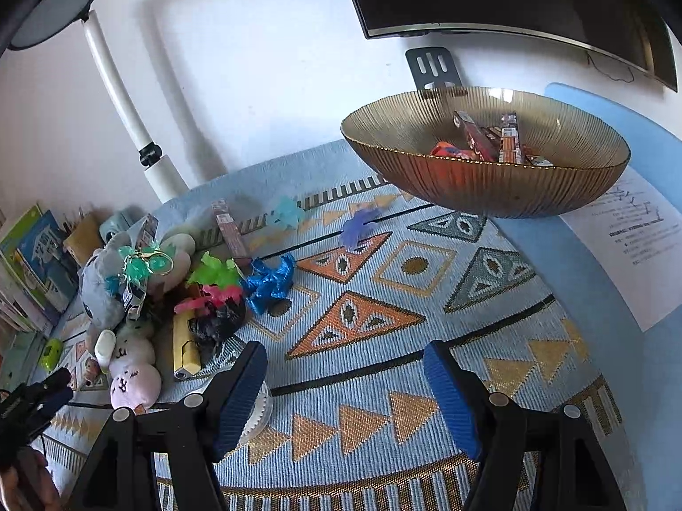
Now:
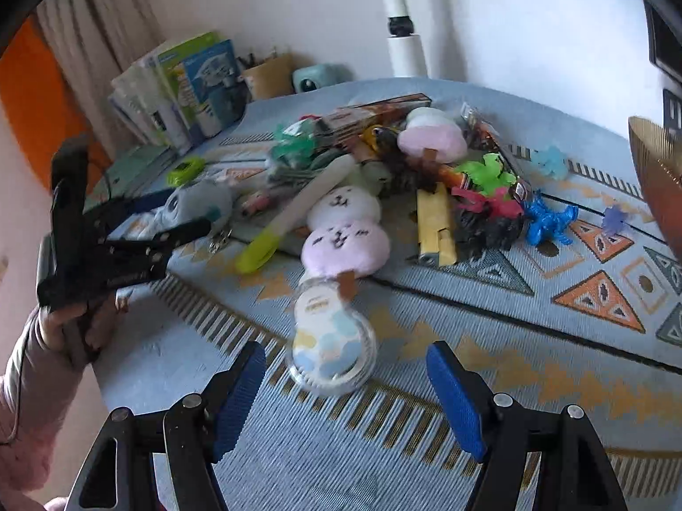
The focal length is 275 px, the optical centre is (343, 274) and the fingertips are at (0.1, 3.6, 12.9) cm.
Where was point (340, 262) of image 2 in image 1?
[129, 401]
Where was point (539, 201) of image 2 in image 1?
[258, 268]
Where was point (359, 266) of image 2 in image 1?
[142, 400]
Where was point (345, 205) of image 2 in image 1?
[125, 354]
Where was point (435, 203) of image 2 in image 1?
[181, 322]
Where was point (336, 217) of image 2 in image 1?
[122, 367]
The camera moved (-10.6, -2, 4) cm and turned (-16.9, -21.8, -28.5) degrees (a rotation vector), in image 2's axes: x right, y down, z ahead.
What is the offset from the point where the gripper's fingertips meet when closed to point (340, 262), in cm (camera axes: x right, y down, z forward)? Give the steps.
In image 1: (129, 401)
Lens distortion: too large to triangulate
Depth by eye ≈ 16.2 cm
Right of the camera = (x - centre x) × depth / focal length = (340 - 343) × 16.2 / 275 = -0.2 cm
Down from the camera = (y - centre y) × depth / focal length = (262 - 274) × 16.2 / 275 = -0.7 cm
Offset = (right, down, depth) - fingertips = (-0.2, -0.7, 16.2) - (0.1, 3.6, 12.9) = (-0.3, -4.3, 3.3) cm
Would closing now pinch that exact spot? no
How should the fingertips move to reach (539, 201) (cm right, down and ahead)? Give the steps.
In image 1: (258, 268)
Lens distortion: too large to triangulate
Depth by eye ≈ 15.5 cm
Right of the camera ≈ 14.0 cm
Down from the camera ≈ -5.3 cm
Offset = (right, down, depth) - fingertips = (14.0, -5.3, 15.5) - (0.1, 3.6, 12.9) = (13.9, -8.9, 2.6) cm
Would closing now pinch that exact spot? no
